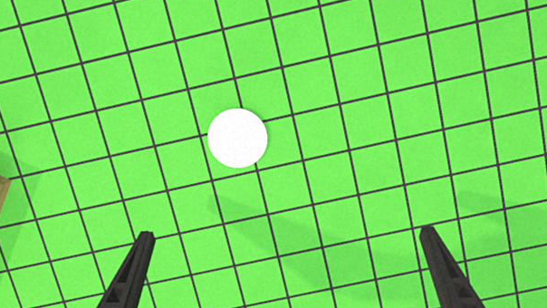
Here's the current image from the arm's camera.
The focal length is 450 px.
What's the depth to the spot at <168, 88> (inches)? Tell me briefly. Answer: The estimated depth of the spot at <168, 88> from the camera is 7 inches.
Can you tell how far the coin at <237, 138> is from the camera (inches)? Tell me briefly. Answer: In this image, the depth of the coin at <237, 138> is roughly 7 inches.
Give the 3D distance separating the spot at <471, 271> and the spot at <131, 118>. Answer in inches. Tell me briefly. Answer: The distance separating the spot at <471, 271> and the spot at <131, 118> is roughly 6 inches.
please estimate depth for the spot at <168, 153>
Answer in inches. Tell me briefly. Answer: The spot at <168, 153> sits 7 inches from the camera.
